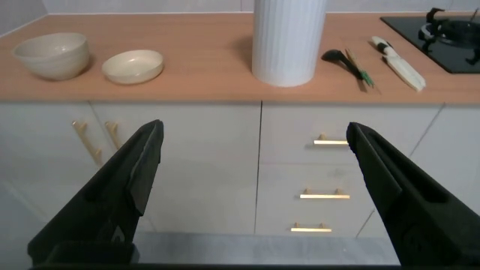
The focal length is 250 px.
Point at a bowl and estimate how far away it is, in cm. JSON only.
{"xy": [133, 67], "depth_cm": 56.7}
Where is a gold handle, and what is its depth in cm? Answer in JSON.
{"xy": [79, 126], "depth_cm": 56.8}
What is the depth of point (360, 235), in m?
0.929
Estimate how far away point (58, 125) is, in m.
0.572
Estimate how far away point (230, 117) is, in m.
0.537
